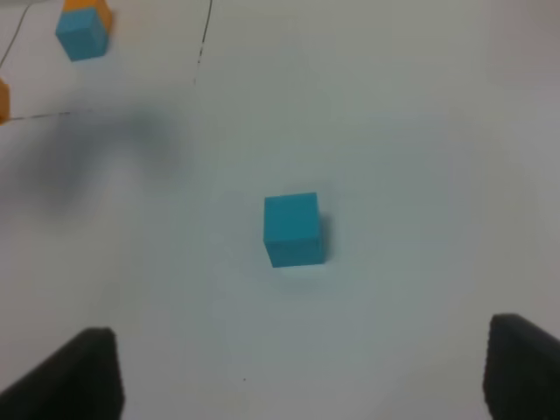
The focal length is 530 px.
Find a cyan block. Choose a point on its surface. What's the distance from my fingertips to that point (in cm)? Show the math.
Where the fingertips would meet: pixel (293, 343), depth ≈ 12.0 cm
Cyan block: pixel (293, 228), depth ≈ 38.7 cm
Ahead = object depth − fingertip depth = 38.7 − 12.0 = 26.7 cm
Right of the fingertips ≈ 0.6 cm
Down from the fingertips ≈ -1.7 cm
Straight-line distance = √(ahead² + right² + down²) = √(26.7² + 0.6² + (-1.7)²) = 26.8 cm
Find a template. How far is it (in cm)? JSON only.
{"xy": [83, 31], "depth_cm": 58.9}
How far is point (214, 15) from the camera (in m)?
0.635
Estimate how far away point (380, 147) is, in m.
0.474
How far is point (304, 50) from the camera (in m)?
0.570
